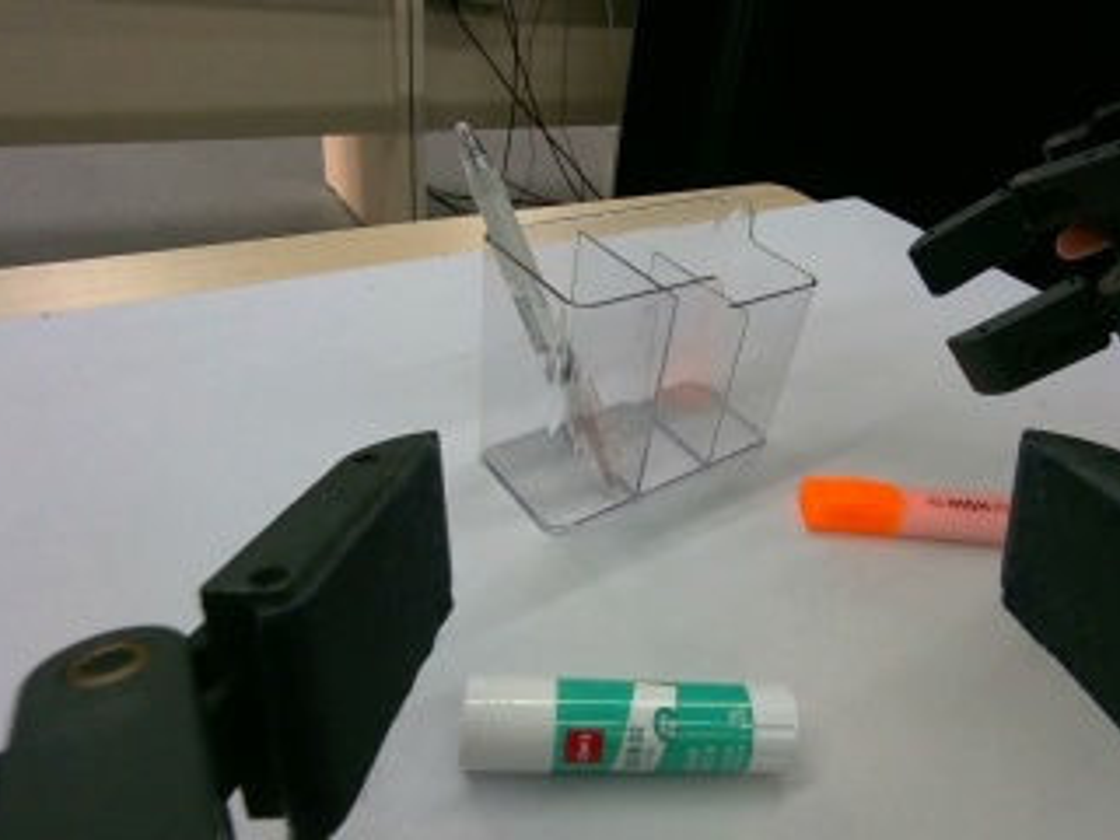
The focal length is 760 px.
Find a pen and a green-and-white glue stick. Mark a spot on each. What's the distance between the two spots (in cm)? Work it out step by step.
Pen: at (530, 299), depth ≈ 25.7 cm
Green-and-white glue stick: at (628, 726), depth ≈ 21.1 cm
Difference in the image plane ≈ 13.1 cm
Depth difference = 25.7 − 21.1 = 4.6 cm
Distance = √(difference in the image plane² + depth difference²) = √(13.1² + 4.6²) = 13.9 cm
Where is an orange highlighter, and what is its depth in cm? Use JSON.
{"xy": [908, 509], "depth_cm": 32.5}
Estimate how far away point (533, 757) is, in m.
0.208
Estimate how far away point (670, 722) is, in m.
0.214
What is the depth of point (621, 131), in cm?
150.1
